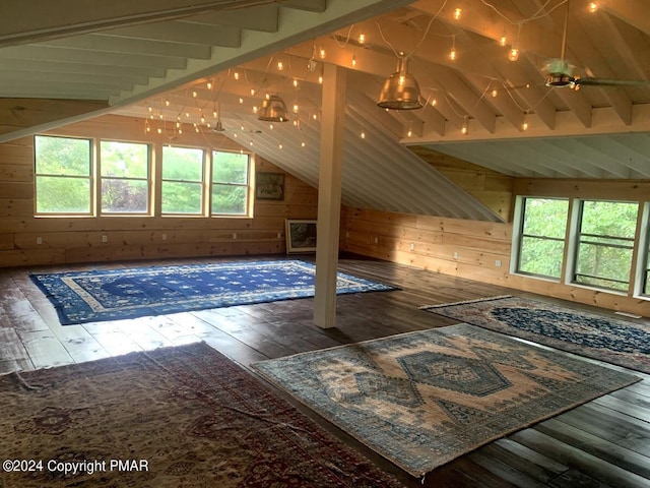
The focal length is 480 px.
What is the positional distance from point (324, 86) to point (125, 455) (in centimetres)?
357

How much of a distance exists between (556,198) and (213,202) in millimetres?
5951

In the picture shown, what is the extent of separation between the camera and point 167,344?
403 centimetres

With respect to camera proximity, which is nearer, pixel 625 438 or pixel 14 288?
pixel 625 438

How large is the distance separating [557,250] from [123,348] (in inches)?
236

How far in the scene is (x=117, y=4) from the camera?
5.65ft

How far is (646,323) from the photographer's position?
5602 mm

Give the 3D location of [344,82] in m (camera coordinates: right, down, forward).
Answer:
(0.19, -1.54, 4.59)

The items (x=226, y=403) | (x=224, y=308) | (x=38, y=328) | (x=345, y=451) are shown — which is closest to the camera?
(x=345, y=451)

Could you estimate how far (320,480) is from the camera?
2266 mm

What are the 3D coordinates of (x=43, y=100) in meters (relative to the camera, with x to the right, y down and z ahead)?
(-3.02, -1.54, 5.12)

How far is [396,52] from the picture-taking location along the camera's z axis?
4059mm

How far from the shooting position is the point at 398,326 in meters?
4.96

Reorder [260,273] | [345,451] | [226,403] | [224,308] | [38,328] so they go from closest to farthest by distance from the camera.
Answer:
[345,451], [226,403], [38,328], [224,308], [260,273]

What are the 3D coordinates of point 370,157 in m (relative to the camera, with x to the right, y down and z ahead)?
(0.68, -1.30, 7.17)

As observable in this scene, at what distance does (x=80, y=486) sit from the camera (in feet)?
7.01

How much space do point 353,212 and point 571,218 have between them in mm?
4619

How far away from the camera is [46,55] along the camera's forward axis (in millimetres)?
3121

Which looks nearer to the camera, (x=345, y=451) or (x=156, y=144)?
(x=345, y=451)

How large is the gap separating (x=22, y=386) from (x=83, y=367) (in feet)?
1.39

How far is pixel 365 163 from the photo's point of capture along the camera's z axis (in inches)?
294

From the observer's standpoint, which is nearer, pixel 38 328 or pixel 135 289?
pixel 38 328

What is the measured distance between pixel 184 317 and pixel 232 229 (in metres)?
4.64
